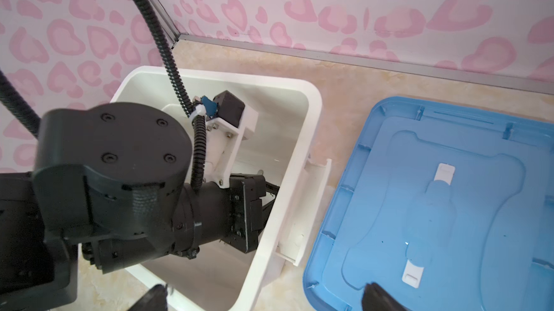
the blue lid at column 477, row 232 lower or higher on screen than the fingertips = higher
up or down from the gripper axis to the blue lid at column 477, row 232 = down
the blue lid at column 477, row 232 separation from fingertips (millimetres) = 318
